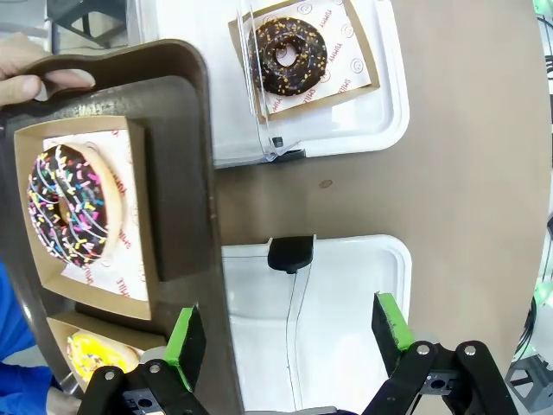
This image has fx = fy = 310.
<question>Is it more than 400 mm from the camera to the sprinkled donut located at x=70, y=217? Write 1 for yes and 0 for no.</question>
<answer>0</answer>
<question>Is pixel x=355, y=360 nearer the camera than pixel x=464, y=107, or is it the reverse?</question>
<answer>Pixel x=464, y=107.</answer>
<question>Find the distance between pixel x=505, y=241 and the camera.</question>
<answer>374 mm.</answer>
